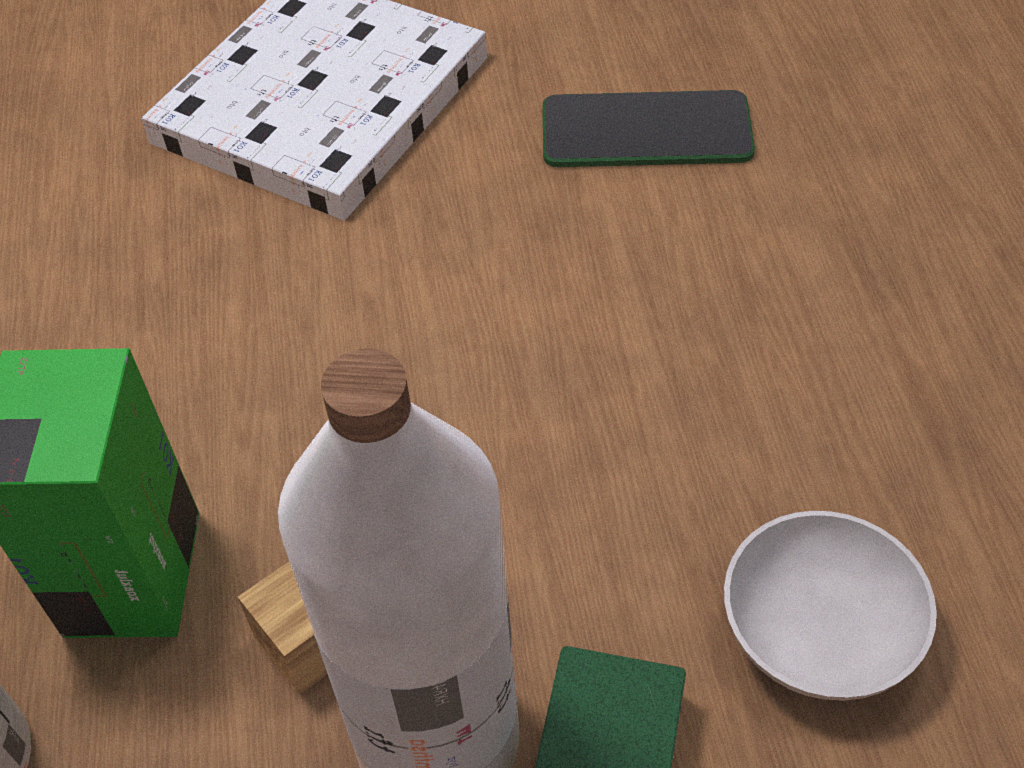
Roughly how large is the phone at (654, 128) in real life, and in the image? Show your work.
Physical size ≈ 15.5 cm
Opposite edges: (543, 131), (751, 126)
Size in pixels = sqrt((751 - 543)^2 + (131 - 126)^2) = 208 px
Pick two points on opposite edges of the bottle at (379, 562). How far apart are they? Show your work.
Physical size ≈ 8.4 cm
Opposite edges: (293, 570), (503, 552)
Size in pixels = sqrt((503 - 293)^2 + (570 - 552)^2) = 211 px
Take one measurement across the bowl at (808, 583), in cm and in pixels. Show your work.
Physical size ≈ 11.0 cm
Opposite edges: (755, 530), (903, 678)
Size in pixels = sqrt((903 - 755)^2 + (678 - 530)^2) = 209 px
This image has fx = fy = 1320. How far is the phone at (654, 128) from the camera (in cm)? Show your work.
Depth = focal length * physical size / size in pixels = 1320 * 15.5 / 208 = 98.4 cm
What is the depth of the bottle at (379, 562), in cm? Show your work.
Depth = focal length * physical size / size in pixels = 1320 * 8.4 / 211 = 52.5 cm
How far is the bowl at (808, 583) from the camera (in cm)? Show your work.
Depth = focal length * physical size / size in pixels = 1320 * 11.0 / 209 = 69.5 cm
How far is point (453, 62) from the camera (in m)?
1.009
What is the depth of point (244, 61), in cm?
101.9
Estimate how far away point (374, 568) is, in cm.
49.0
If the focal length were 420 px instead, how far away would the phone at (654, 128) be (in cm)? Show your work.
Depth = focal length * physical size / size in pixels = 420 * 15.5 / 208 = 31.3 cm
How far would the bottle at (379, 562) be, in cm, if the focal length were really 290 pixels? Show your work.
Depth = focal length * physical size / size in pixels = 290 * 8.4 / 211 = 11.5 cm
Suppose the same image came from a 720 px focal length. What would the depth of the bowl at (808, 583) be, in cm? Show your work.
Depth = focal length * physical size / size in pixels = 720 * 11.0 / 209 = 37.9 cm
